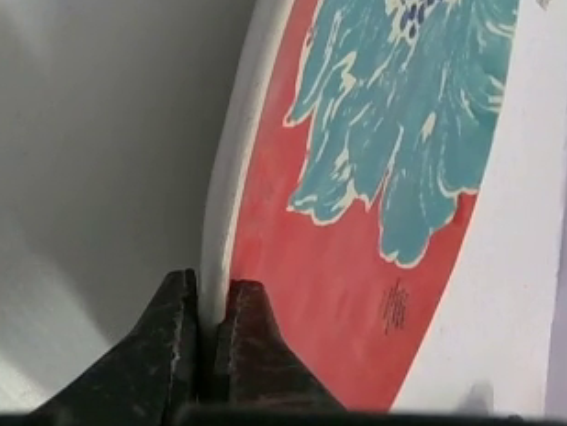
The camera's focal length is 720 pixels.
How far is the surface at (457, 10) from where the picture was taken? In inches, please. 9.1 in
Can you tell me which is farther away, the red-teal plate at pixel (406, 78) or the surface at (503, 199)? the surface at (503, 199)
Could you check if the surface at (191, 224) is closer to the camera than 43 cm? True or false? true
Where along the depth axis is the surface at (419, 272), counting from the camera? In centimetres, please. 25.9 cm
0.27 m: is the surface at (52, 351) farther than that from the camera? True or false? false
